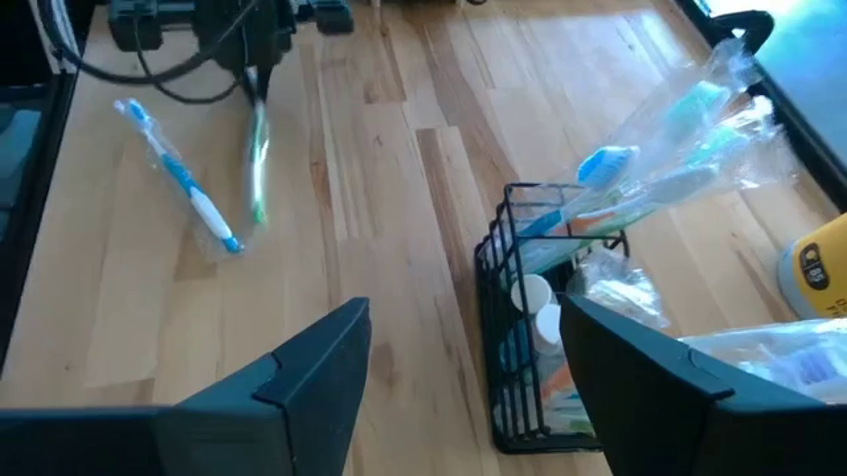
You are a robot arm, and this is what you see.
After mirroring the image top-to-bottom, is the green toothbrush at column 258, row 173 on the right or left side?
left
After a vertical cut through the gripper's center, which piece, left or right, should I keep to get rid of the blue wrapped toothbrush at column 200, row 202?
right
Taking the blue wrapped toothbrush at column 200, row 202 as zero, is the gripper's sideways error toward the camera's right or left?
right
